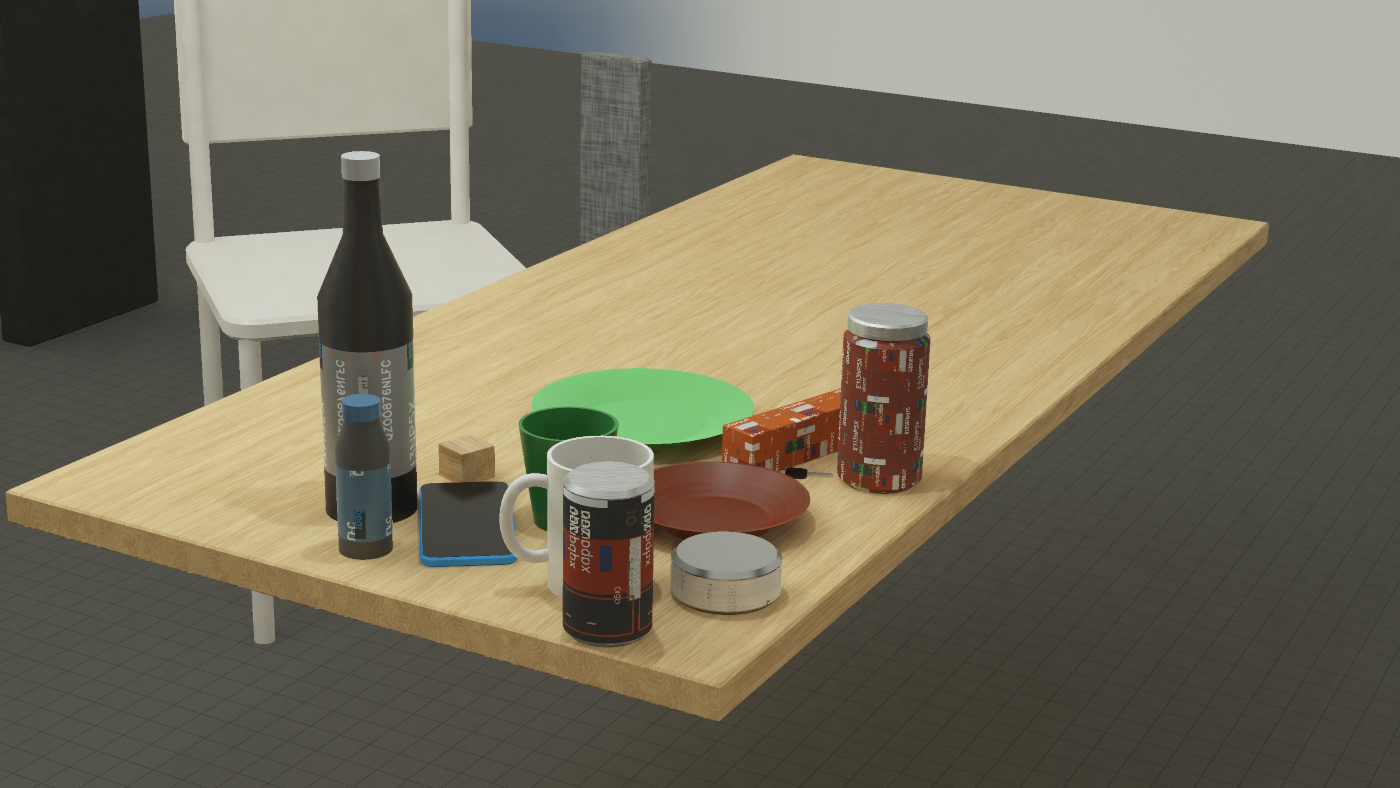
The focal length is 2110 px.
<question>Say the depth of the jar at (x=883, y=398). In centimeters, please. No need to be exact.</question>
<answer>179 cm</answer>
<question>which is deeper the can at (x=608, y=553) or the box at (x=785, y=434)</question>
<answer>the box</answer>
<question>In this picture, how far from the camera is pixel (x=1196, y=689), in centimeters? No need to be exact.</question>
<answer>279 cm</answer>
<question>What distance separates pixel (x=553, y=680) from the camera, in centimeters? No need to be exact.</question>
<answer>278 cm</answer>
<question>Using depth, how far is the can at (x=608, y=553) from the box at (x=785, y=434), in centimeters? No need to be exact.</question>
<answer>39 cm</answer>
